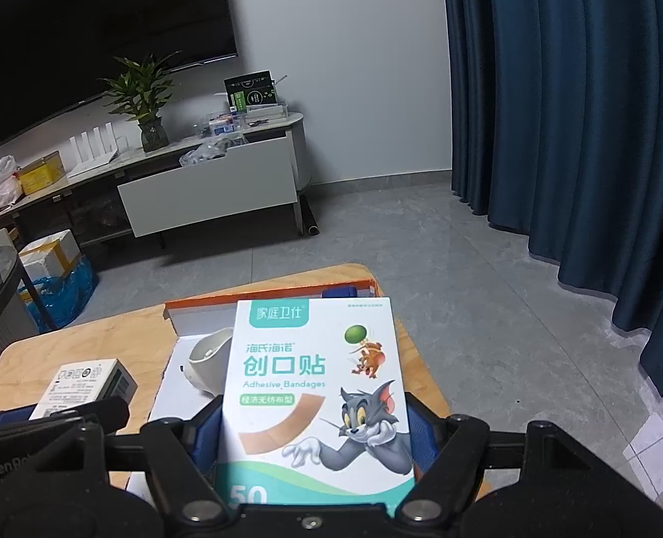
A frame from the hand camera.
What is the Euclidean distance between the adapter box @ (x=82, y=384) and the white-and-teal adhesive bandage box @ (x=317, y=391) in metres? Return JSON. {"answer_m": 0.144}
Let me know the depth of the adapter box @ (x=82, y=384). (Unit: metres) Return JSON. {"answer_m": 0.168}
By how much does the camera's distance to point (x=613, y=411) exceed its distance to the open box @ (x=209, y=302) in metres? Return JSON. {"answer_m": 0.240}
